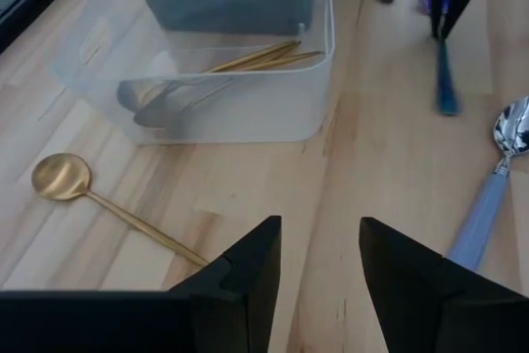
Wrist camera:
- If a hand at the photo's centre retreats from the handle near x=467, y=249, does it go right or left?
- left
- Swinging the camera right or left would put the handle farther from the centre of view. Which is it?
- left
